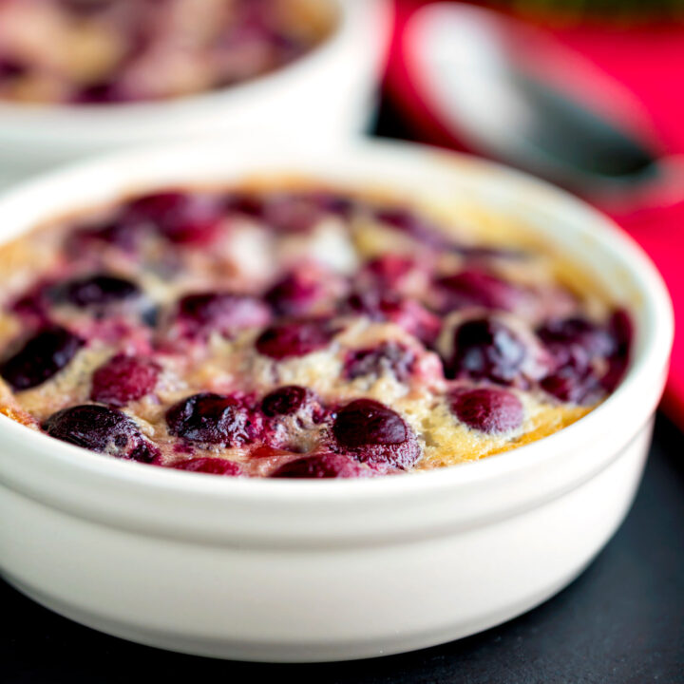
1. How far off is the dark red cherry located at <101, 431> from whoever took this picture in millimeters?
About 295 millimeters.
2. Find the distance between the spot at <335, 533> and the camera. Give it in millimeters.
About 273 millimeters.
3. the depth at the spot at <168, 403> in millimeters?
About 311 millimeters.
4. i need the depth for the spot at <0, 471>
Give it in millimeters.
About 285 millimeters.
